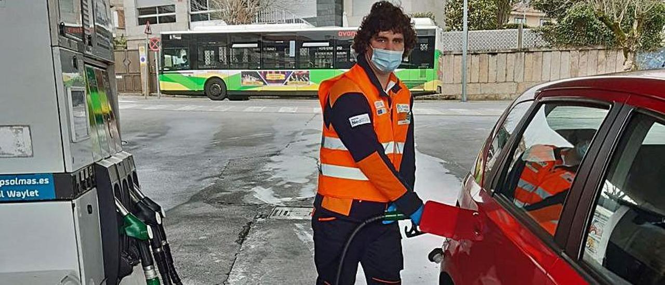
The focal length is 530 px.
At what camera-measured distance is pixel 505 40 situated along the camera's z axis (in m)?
22.0

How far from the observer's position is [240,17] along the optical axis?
2522cm

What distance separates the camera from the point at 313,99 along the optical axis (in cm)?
2078

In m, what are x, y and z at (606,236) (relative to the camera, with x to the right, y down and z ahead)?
(0.81, 0.28, 1.58)

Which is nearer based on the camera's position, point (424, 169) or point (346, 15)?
point (424, 169)

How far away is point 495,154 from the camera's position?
258cm

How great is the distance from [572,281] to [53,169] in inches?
69.8

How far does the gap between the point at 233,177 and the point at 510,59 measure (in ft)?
55.9

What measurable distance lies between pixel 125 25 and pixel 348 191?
3141 centimetres

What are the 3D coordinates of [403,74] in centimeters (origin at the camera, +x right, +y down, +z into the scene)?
(252, -241, 1872)

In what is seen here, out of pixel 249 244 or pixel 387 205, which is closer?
pixel 387 205

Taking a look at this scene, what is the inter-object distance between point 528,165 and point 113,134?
84.1 inches

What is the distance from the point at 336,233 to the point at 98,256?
1.08m

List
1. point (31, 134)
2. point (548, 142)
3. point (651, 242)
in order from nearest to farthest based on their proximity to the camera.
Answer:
point (651, 242)
point (31, 134)
point (548, 142)

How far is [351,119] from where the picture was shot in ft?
8.12

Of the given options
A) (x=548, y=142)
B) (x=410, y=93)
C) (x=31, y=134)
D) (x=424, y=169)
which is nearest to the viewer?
(x=31, y=134)

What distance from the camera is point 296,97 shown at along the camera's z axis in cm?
2114

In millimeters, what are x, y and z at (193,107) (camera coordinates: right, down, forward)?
(-4618, -1165, 17609)

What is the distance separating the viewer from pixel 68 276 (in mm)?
2004

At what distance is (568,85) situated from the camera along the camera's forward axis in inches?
84.1

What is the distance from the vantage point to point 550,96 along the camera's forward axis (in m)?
2.27

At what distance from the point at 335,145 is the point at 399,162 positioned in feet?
1.23

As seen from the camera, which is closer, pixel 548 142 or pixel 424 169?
pixel 548 142
